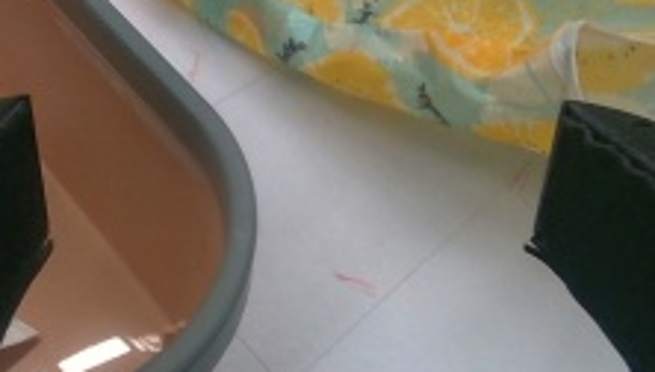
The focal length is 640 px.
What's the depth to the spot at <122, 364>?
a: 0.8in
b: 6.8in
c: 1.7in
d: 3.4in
b
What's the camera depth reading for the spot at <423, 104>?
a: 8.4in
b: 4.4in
a
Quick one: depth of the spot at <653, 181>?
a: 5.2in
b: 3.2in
b
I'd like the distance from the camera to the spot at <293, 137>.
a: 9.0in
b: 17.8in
a
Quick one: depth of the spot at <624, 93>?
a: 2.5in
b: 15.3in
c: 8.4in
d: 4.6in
c
